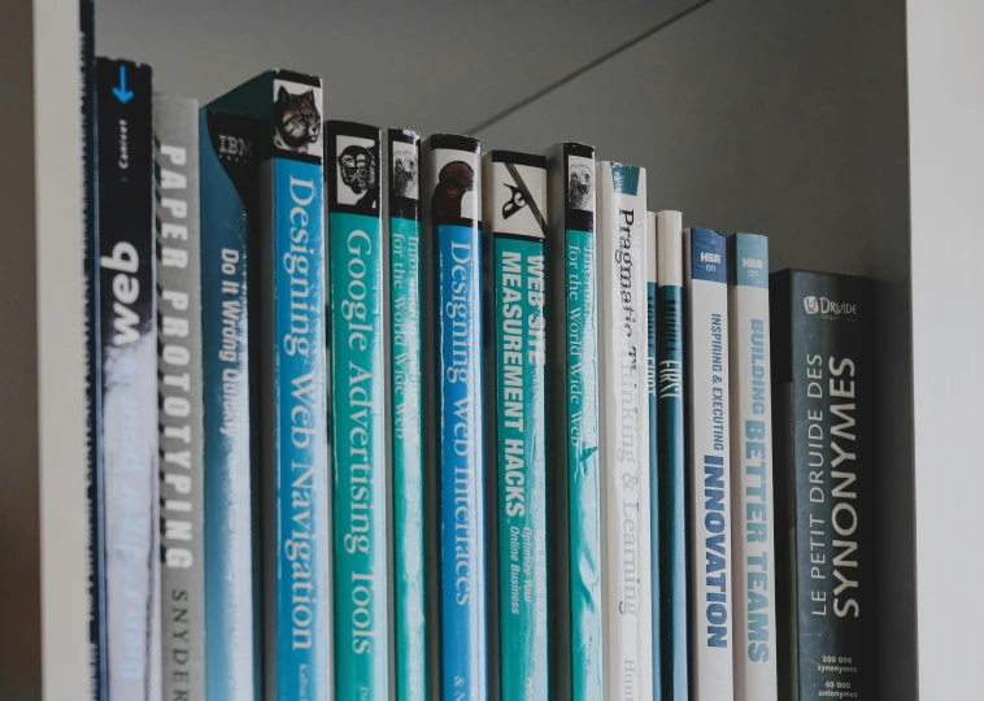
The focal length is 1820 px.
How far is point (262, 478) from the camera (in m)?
0.616
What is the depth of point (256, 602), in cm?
61.5
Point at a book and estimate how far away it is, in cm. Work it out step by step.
Pixel: (127, 384)
Endpoints: (122, 62), (133, 696)
Span in the image = sqrt((133 - 122)**2 + (696 - 62)**2) = 634 px
Physical span ~ 20.0 cm
Depth = focal length * physical span / span in the image = 1820 * 20.0 / 634 = 57.4 cm
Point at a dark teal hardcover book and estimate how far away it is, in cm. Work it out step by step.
Pixel: (230, 400)
Endpoints: (230, 114), (235, 696)
Span in the image = sqrt((235 - 230)**2 + (696 - 114)**2) = 582 px
Physical span ~ 19.4 cm
Depth = focal length * physical span / span in the image = 1820 * 19.4 / 582 = 60.7 cm
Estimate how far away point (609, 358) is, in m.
0.697
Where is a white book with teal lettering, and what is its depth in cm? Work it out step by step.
Pixel: (708, 462)
Endpoints: (704, 229), (712, 700)
Span in the image = sqrt((712 - 704)**2 + (700 - 229)**2) = 471 px
Physical span ~ 18.8 cm
Depth = focal length * physical span / span in the image = 1820 * 18.8 / 471 = 72.6 cm
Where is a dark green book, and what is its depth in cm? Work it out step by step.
Pixel: (824, 484)
Endpoints: (821, 274), (824, 699)
Span in the image = sqrt((824 - 821)**2 + (699 - 274)**2) = 425 px
Physical span ~ 17.6 cm
Depth = focal length * physical span / span in the image = 1820 * 17.6 / 425 = 75.4 cm
